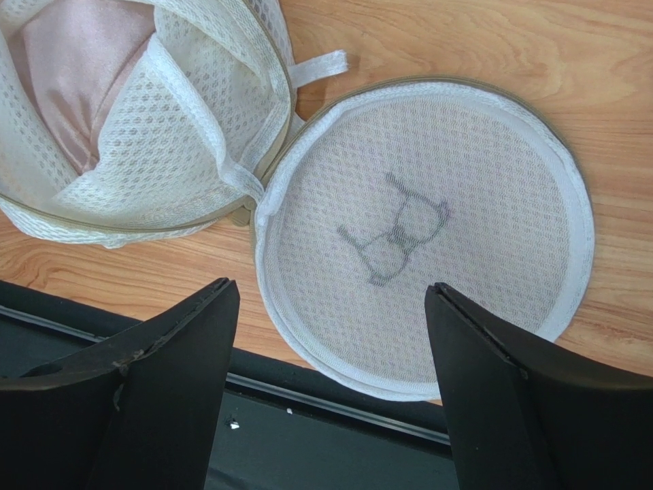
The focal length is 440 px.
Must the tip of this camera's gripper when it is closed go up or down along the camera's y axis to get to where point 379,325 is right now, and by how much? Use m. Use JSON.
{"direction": "down", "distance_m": 0.026}

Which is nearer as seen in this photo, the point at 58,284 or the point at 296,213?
the point at 296,213

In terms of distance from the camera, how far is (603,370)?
0.075 meters

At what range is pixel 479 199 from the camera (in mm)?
211

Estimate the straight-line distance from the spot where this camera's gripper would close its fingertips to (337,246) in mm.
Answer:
86

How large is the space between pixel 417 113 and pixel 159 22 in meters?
0.122

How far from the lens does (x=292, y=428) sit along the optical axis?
25.3 centimetres

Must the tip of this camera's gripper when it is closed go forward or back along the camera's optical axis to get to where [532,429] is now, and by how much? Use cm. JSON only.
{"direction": "back", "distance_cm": 8.1}

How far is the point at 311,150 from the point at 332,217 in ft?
0.121

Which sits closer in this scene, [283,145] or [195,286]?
[283,145]

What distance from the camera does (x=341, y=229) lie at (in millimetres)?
232

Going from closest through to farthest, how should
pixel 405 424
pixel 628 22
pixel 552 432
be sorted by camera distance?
pixel 552 432 → pixel 628 22 → pixel 405 424

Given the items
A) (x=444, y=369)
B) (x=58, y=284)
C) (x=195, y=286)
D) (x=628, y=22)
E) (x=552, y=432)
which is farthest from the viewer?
(x=58, y=284)

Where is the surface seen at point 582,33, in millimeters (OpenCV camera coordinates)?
(113, -93, 190)

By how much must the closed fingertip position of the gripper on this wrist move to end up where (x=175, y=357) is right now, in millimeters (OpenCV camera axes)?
(-34, 8, -54)

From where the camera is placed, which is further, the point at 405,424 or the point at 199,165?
the point at 405,424

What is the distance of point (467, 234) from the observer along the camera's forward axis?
0.215 metres

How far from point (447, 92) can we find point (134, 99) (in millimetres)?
140

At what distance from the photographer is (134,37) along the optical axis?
0.187 meters

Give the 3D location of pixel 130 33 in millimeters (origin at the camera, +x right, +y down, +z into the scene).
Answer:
(-84, -91, 187)

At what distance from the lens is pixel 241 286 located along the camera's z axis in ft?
0.830

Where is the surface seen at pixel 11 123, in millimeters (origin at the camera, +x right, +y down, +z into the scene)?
(-144, -56, 200)

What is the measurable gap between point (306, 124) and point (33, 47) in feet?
0.423

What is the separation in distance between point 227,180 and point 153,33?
68mm

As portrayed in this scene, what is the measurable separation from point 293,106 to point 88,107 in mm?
94

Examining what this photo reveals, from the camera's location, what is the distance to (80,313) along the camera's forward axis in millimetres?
291

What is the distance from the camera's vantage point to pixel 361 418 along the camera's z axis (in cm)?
24.5
